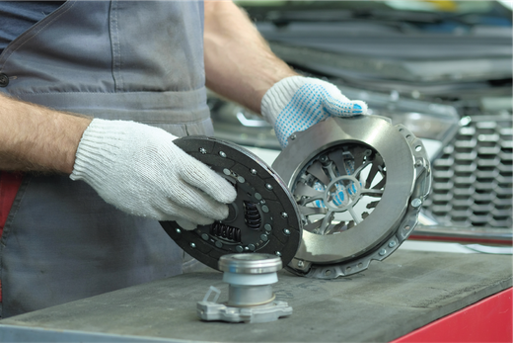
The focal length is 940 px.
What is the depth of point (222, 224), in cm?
121.1
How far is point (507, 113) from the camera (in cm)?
200.7
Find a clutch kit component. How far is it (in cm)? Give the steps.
Pixel: (353, 191)
Opposite edges: (322, 278), (381, 118)
Size in the image = sqrt((381 - 322)^2 + (278 - 118)^2) = 171 px
Actual size: about 22.8 cm
Distance = focal length * actual size / size in the image = 940 * 22.8 / 171 = 125.3 cm
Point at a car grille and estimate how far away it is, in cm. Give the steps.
Pixel: (476, 175)
Opposite edges: (461, 225), (493, 116)
Size in the image = sqrt((493 - 461)^2 + (225 - 116)^2) = 114 px
Actual size: about 24.1 cm
Distance = focal length * actual size / size in the image = 940 * 24.1 / 114 = 198.7 cm
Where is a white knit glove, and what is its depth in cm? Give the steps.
Pixel: (149, 174)
Opposite edges: (80, 142), (226, 210)
Size in the image = sqrt((226 - 80)^2 + (210 - 142)^2) = 161 px
Actual size: about 20.0 cm
Distance = focal length * actual size / size in the image = 940 * 20.0 / 161 = 116.8 cm
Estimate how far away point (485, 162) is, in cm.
199.0
